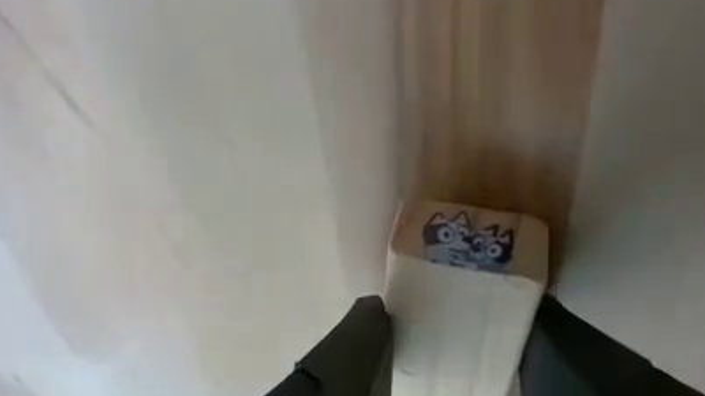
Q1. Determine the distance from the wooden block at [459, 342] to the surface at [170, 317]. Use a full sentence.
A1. distance from the wooden block at [459, 342] to the surface at [170, 317] is roughly 8.3 centimeters

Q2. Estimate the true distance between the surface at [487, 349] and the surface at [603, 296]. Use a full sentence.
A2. Measured in 3D, the distance from the surface at [487, 349] to the surface at [603, 296] is 2.8 centimeters.

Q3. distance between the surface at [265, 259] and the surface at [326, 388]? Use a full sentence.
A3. The surface at [265, 259] and the surface at [326, 388] sit about 6.0 centimeters from each other.

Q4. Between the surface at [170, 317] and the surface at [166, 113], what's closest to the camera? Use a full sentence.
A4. Of the surface at [170, 317] and the surface at [166, 113], the lower depth value goes to the surface at [166, 113].

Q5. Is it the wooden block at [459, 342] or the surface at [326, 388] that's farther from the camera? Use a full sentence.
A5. Of the wooden block at [459, 342] and the surface at [326, 388], the more remote from the camera is the wooden block at [459, 342].

